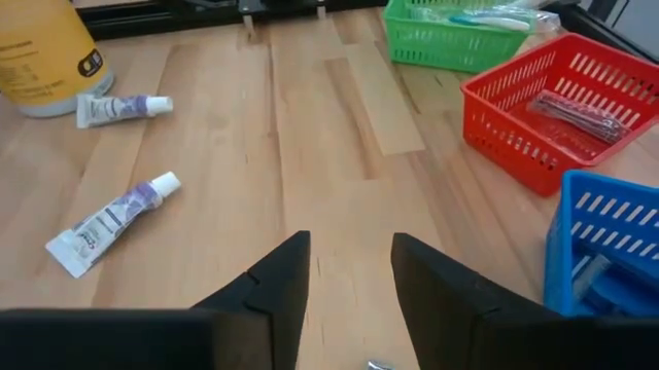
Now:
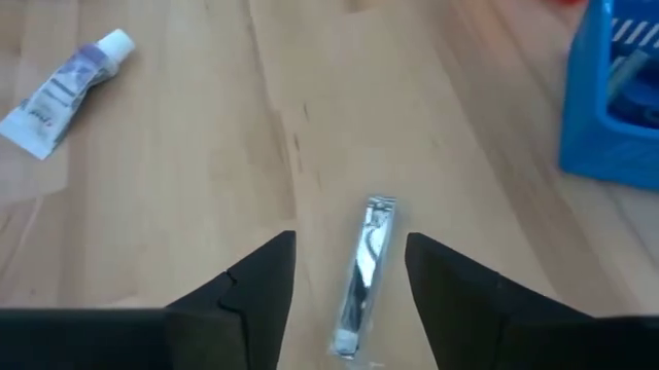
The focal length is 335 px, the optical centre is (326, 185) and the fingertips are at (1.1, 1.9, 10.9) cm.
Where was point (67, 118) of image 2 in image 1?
[108, 243]
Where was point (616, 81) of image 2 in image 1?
[584, 279]
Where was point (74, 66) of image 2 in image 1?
[128, 200]
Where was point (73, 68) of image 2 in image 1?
[126, 201]
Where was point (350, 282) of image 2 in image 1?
out of view
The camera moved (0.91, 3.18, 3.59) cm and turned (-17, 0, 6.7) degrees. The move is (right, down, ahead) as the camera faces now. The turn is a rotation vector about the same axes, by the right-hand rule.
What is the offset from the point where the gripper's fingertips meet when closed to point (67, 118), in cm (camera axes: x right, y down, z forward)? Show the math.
Match in image 1: (108, 243)
Lens distortion: small
Corrected for the turn = (108, 243) rotated by (17, 0, -6.7) degrees = (114, 168)
Parallax in y = 168 − 118 = 50 px
Pixels from centre = 168 − 185 = -17 px
Depth = (focal length × move down − pixels from centre × move ahead) ÷ parallax = (335 × 3.18 − (-17) × 3.59) ÷ 50 = (1065.3 − (-61.03)) ÷ 50 = 1126.33 ÷ 50 = 22.5 cm
Right of the camera ≈ -17.6 cm
Down from the camera ≈ -4.6 cm
From the fingertips = (right, down, depth) − fingertips = (-17.6, -4.6, 22.5) − (1.1, 1.9, 10.9) = (-18.7, -6.5, 11.6) cm
Between the fingers? no
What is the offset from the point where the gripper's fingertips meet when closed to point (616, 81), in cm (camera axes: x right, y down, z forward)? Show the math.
Match in image 1: (584, 279)
Lens distortion: small
Corrected for the turn = (584, 279) rotated by (17, 0, -6.7) degrees = (581, 148)
Parallax in y = 148 − 81 = 67 px
Pixels from centre = 148 − 185 = -37 px
Depth = (focal length × move down − pixels from centre × move ahead) ÷ parallax = (335 × 3.18 − (-37) × 3.59) ÷ 67 = (1065.3 − (-132.83)) ÷ 67 = 1198.13 ÷ 67 = 17.9 cm
Right of the camera ≈ 15.7 cm
Down from the camera ≈ -5.7 cm
From the fingertips = (right, down, depth) − fingertips = (15.7, -5.7, 17.9) − (1.1, 1.9, 10.9) = (14.6, -7.6, 7.0) cm
Between the fingers? no
